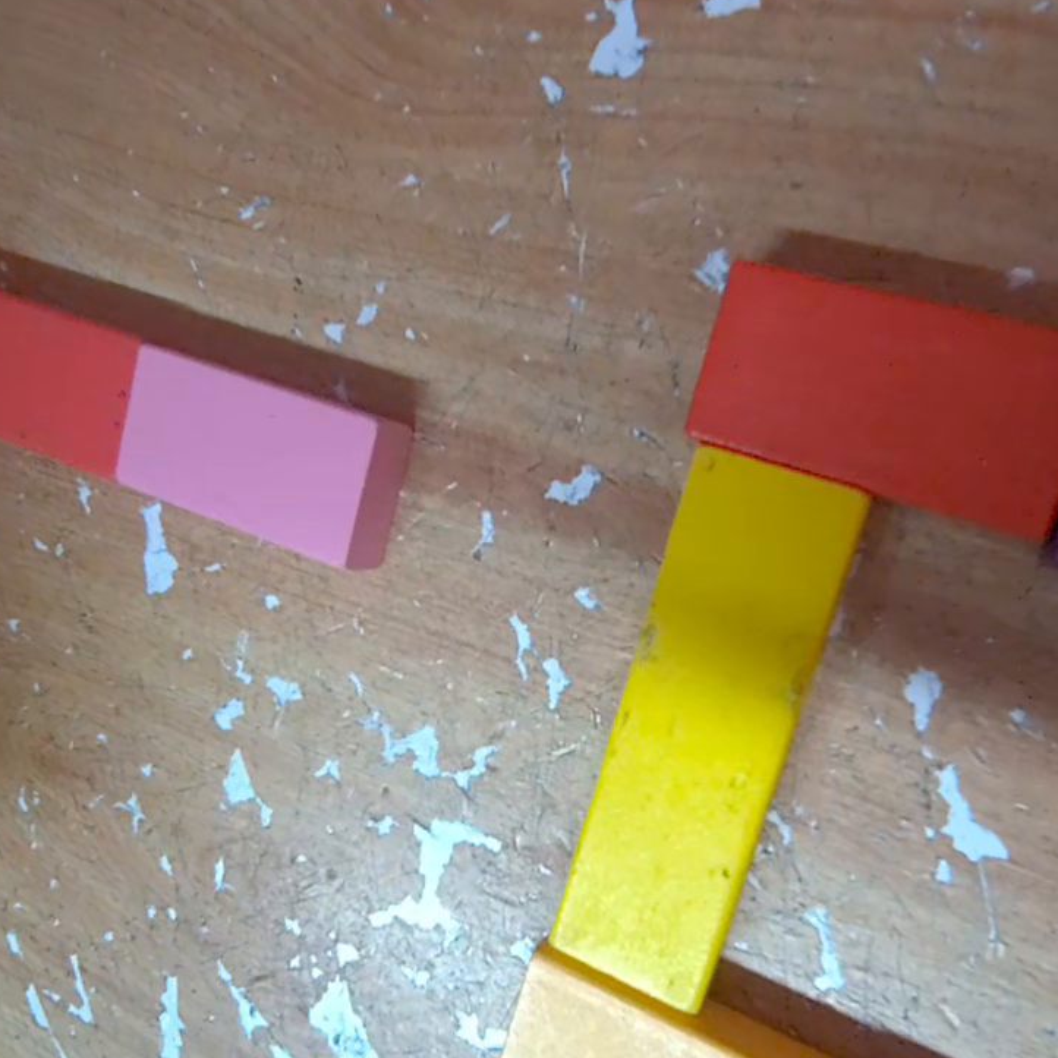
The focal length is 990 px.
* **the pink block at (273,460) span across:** 0.028 m
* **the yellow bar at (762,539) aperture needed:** 0.029 m
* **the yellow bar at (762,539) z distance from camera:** 0.166 m
